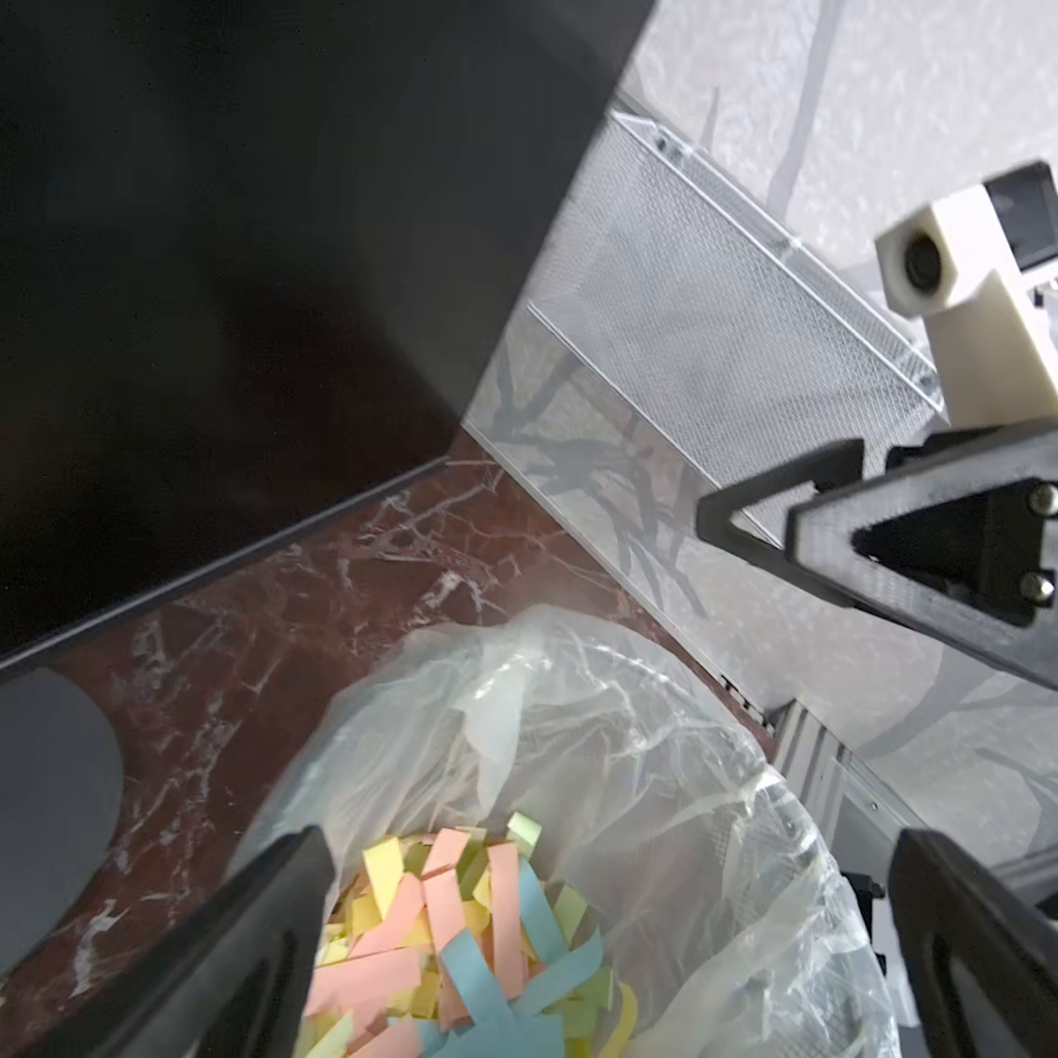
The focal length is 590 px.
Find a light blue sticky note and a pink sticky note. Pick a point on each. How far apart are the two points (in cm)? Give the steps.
Light blue sticky note: pixel (537, 912), depth: about 37.8 cm
Pink sticky note: pixel (384, 938), depth: about 33.9 cm
Gap in the image plane: about 8.3 cm
Depth gap = 37.8 - 33.9 = 3.9 cm
Total distance = sqrt(gap in the image plane^2 + depth gap^2) = sqrt(8.3^2 + 3.9^2) = 9.2 cm
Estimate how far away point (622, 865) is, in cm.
35.3
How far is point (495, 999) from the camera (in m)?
0.336
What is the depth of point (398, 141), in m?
0.208
